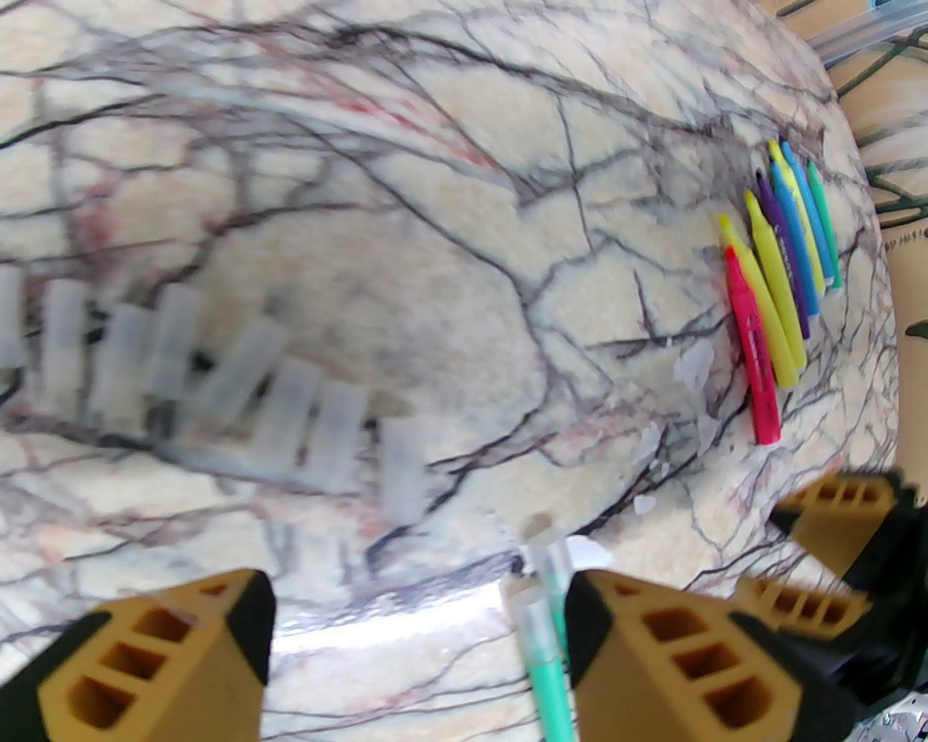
What move in the gripper's own frame would carry the fingertips to the blue pen at column 797, row 238? No need to be exact.
=> Right by 28 centimeters; up by 4 centimeters; forward by 19 centimeters
How much approach distance remains between the fingertips and the purple pen at column 771, row 209? No need to be exact.
=> 19 centimeters
What lateral correction lines the TCP up with the purple pen at column 771, row 209? No need to be exact.
=> Right by 24 centimeters
Vertical offset of the purple pen at column 771, row 209 w.r.t. gripper axis, tool frame. No need to be exact.
=> Up by 6 centimeters
